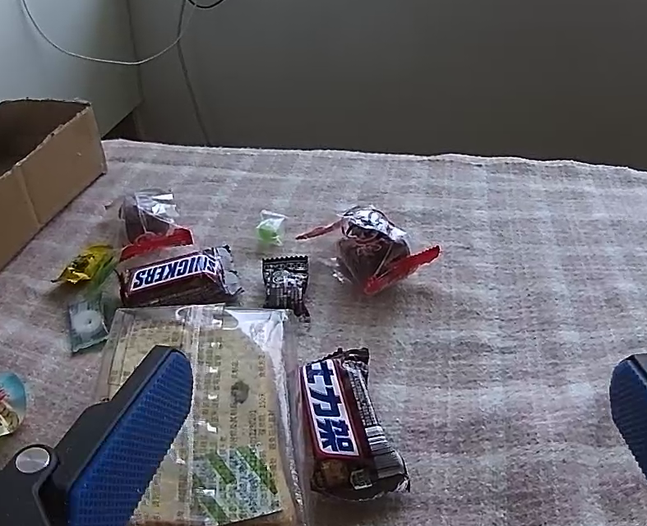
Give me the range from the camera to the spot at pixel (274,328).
~22.8 centimetres
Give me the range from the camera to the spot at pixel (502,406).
~22.2 centimetres
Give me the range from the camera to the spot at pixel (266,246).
~33.3 centimetres
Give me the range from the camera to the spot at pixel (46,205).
~35.7 centimetres
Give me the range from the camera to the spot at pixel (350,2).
~69.1 centimetres
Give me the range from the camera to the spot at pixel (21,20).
~53.4 centimetres
